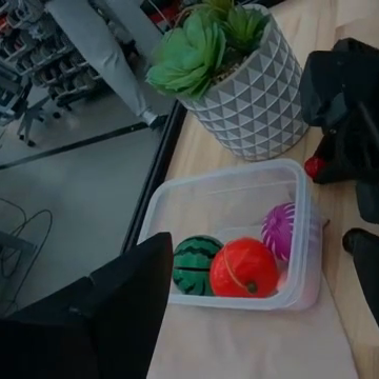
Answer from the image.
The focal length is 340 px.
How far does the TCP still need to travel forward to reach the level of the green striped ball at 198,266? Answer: 0.181 metres
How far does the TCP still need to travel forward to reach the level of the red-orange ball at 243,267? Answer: 0.149 metres
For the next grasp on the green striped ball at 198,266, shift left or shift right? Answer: Left
